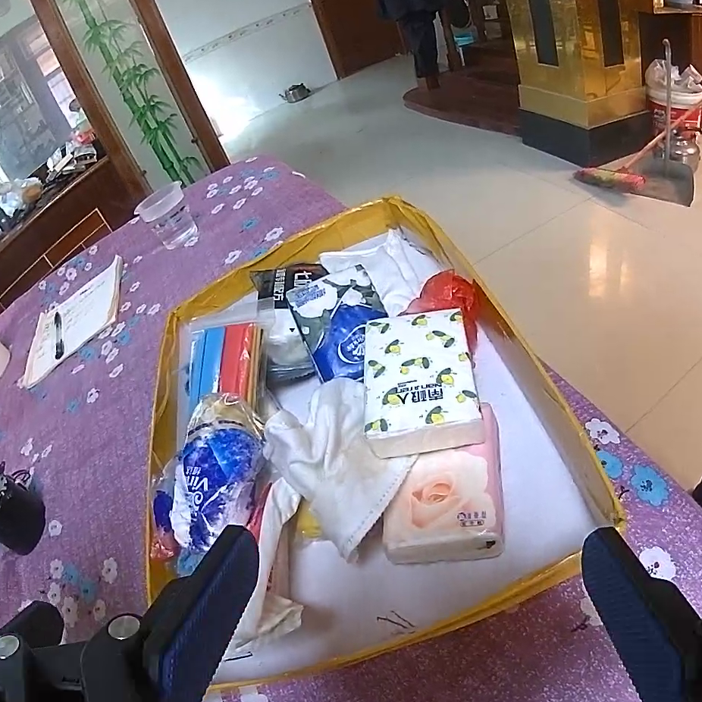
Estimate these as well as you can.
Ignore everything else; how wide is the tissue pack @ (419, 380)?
5.1 centimeters.

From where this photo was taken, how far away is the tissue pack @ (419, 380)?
21.8 centimeters.

